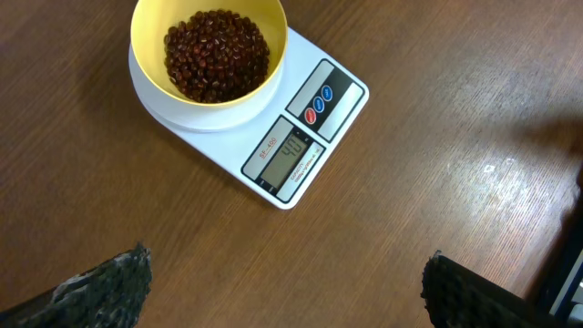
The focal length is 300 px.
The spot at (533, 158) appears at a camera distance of 13 inches.
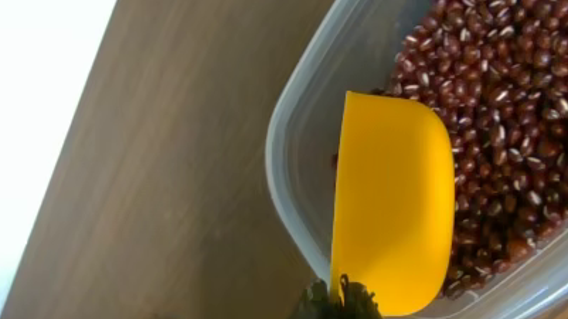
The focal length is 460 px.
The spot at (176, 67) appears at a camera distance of 15 inches.
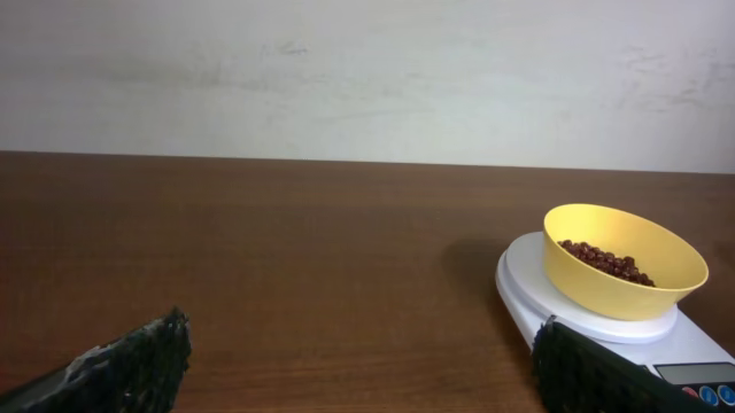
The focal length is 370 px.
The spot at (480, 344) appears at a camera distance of 12 inches.
